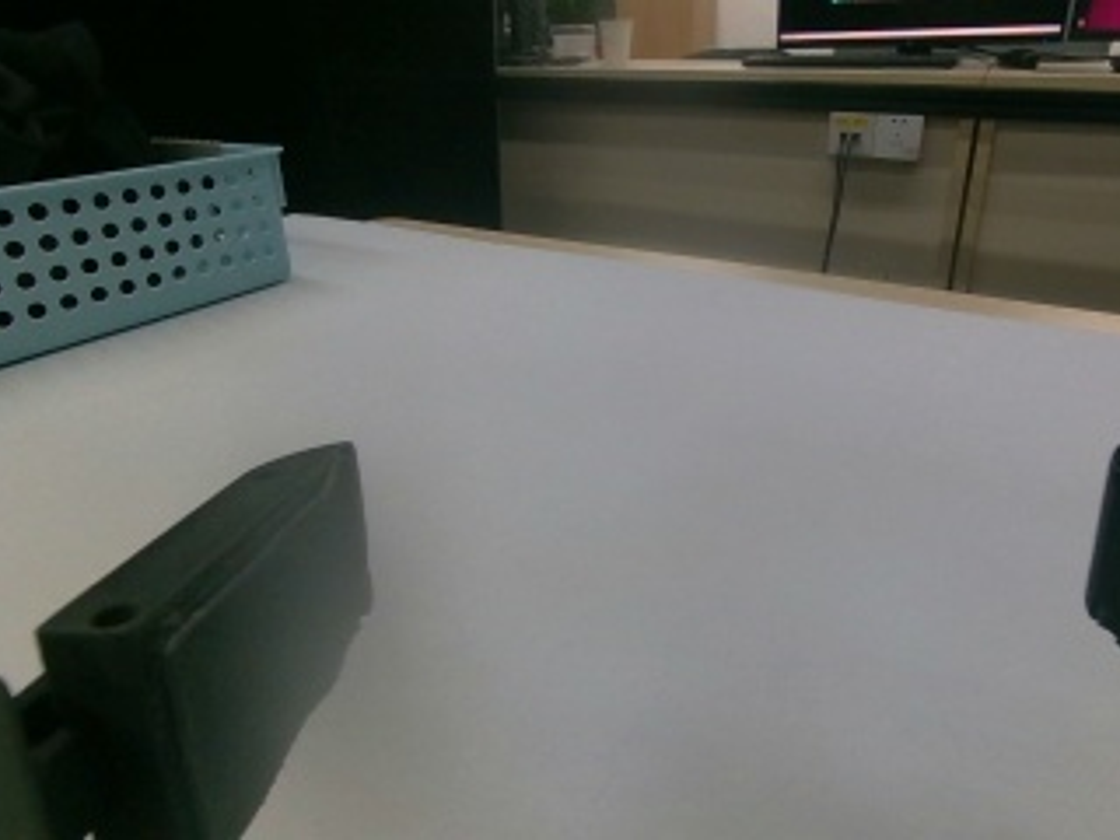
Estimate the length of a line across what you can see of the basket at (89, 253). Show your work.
Physical size ≈ 8.0 cm
Edges: (77, 178), (112, 332)
Apparent size = sqrt((112 - 77)^2 + (332 - 178)^2) = 158 px
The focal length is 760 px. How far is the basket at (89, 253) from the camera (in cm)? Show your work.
Depth = focal length * physical size / apparent size = 760 * 8.0 / 158 = 38.5 cm
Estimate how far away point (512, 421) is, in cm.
32.2
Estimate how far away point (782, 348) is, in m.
0.39
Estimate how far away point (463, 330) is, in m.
0.42
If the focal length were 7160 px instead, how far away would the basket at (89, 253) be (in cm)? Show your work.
Depth = focal length * physical size / apparent size = 7160 * 8.0 / 158 = 362.5 cm
